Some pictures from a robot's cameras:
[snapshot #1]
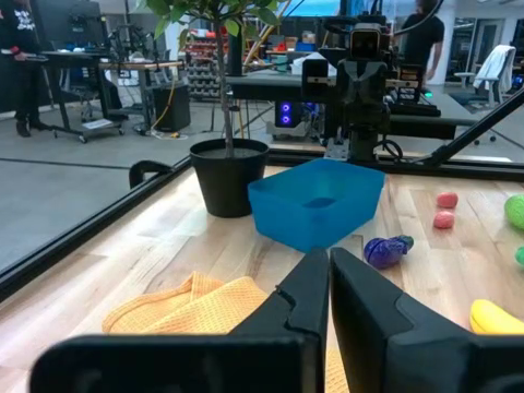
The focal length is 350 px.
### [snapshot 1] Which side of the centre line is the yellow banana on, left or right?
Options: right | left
right

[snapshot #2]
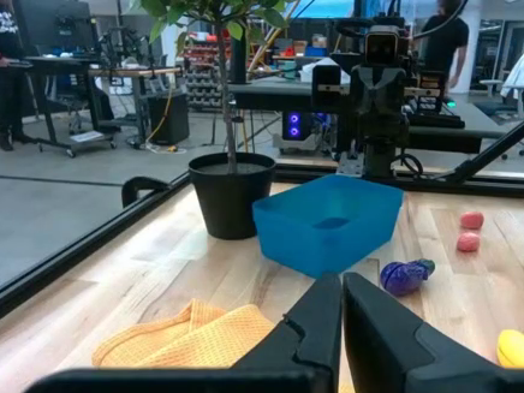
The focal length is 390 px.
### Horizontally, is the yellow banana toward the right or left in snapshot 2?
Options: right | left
right

